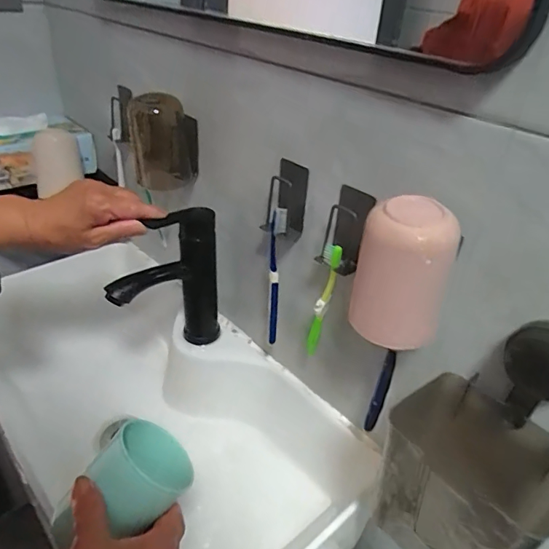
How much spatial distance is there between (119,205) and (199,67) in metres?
0.19

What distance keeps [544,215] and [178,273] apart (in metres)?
0.40

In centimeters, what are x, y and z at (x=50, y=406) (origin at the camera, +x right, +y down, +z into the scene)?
(-31.6, 18.7, 66.2)

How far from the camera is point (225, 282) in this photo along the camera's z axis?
654 mm

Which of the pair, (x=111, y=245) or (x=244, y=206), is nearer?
(x=244, y=206)

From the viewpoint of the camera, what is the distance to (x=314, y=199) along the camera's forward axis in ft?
1.53

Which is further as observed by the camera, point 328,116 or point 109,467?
point 328,116

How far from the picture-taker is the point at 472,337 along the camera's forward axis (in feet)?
1.23

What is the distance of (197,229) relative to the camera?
547mm

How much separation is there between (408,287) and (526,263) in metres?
0.08

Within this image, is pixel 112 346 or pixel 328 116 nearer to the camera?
pixel 328 116

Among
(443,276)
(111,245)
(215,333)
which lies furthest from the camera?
(111,245)

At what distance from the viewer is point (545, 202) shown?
0.972ft

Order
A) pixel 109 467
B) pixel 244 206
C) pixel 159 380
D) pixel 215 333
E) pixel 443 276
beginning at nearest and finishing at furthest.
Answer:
1. pixel 443 276
2. pixel 109 467
3. pixel 244 206
4. pixel 215 333
5. pixel 159 380

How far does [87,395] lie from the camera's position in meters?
0.69

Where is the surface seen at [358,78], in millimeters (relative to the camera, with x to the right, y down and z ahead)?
(68, -160, 381)

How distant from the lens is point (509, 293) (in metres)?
0.34

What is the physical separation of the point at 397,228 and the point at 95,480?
0.950 feet

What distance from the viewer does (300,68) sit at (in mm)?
424

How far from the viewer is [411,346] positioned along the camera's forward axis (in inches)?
13.86

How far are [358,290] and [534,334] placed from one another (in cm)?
12.5

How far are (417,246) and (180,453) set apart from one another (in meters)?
0.26

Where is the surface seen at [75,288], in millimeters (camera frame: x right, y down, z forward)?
(-346, 25, 813)
